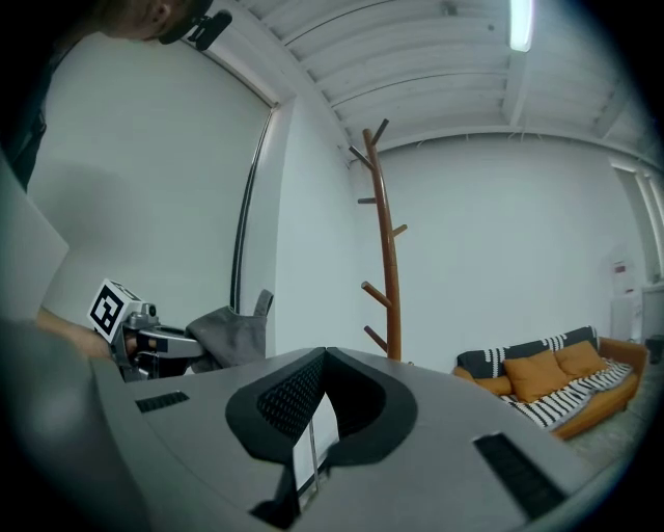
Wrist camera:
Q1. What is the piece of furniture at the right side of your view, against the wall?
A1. It is an orange-tan sofa with cushions and a striped throw on it.

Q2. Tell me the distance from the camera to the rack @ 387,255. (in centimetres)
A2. roughly 35 centimetres

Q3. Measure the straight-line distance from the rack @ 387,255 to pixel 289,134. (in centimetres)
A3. roughly 82 centimetres

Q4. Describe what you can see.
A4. Past the gripper in the foreground is a white-walled room with a wooden coat stand, an orange-tan sofa with cushions, and a person at the left near a handheld device with a black-and-white marker cube and some grey fabric.

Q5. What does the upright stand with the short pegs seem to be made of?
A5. It seems to be made of wood.

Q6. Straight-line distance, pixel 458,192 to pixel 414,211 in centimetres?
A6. roughly 44 centimetres

